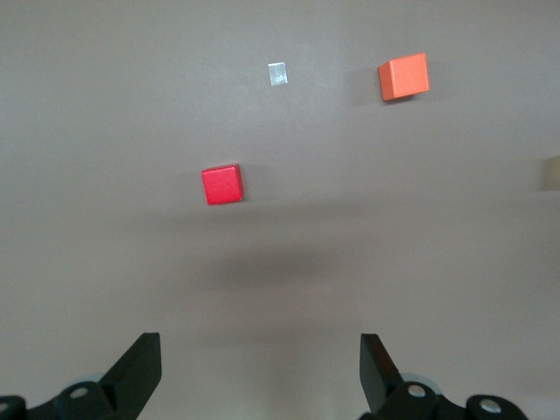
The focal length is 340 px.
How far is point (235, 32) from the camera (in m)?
0.474
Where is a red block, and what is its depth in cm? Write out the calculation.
Pixel: (222, 183)
Edge pixels: (204, 187), (241, 182)
Span in pixels = sqrt((241 - 204)^2 + (187 - 182)^2) = 37 px
True span ≈ 5.2 cm
Depth = focal length * true span / span in pixels = 340 * 5.2 / 37 = 47.8 cm
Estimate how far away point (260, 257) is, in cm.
55.0
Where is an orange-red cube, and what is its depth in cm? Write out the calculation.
Pixel: (403, 76)
Edge pixels: (381, 81), (427, 72)
Span in pixels = sqrt((427 - 381)^2 + (81 - 72)^2) = 47 px
True span ≈ 6.1 cm
Depth = focal length * true span / span in pixels = 340 * 6.1 / 47 = 44.1 cm
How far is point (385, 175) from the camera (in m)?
0.530
